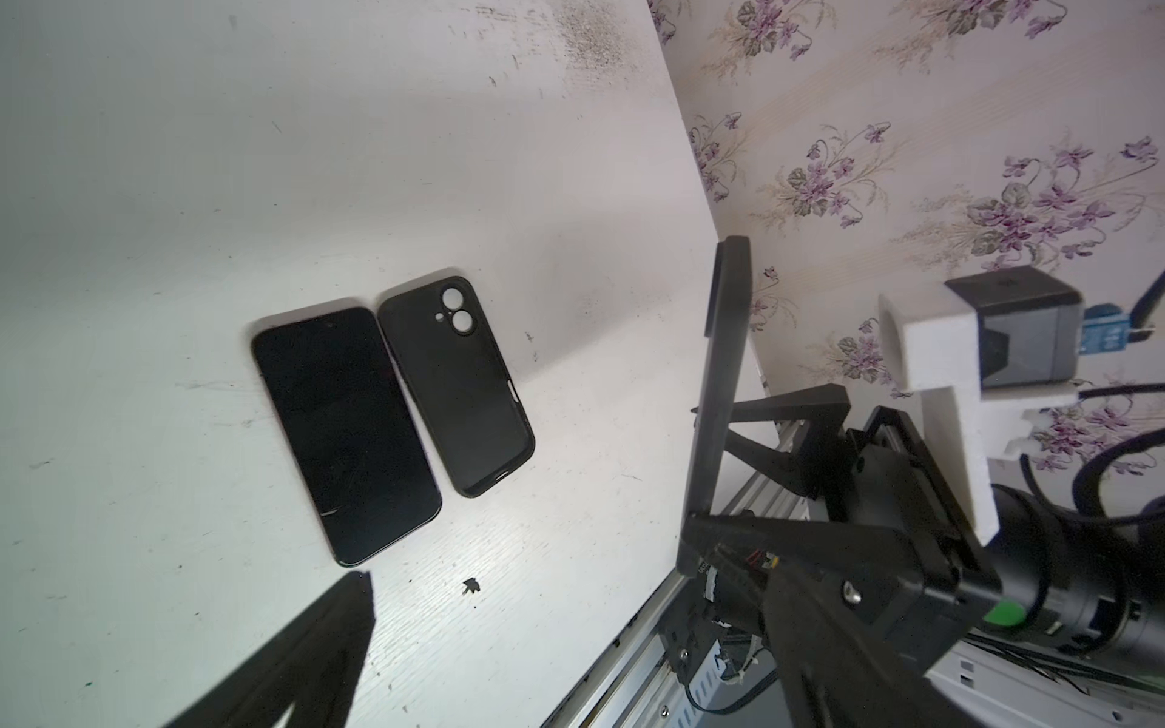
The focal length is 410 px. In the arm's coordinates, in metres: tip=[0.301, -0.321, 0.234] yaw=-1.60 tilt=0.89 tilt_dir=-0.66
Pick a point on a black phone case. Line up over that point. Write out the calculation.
Black phone case: at (451, 365)
Going straight down, the gripper lands at: (373, 505)
Error right in the image ≈ 0.046 m
Error up in the image ≈ 0.092 m
Image right, in the arm's axes = (cos(yaw), sin(yaw)) = (cos(-1.60), sin(-1.60)) = (-0.029, -1.000)
Image up, in the arm's axes = (-sin(yaw), cos(yaw)) = (1.000, -0.029)
Move = error right × image right + error up × image up = 0.046 × (-0.029, -1.000) + 0.092 × (1.000, -0.029) = (0.091, -0.049) m
New position = tip + move = (0.301, -0.321) + (0.091, -0.049) = (0.392, -0.370) m
Length of the move = √(0.091² + (-0.049)²) = 0.103 m
Lined up to begin with (within 0.02 m)? 0.103 ≥ 0.02, so no
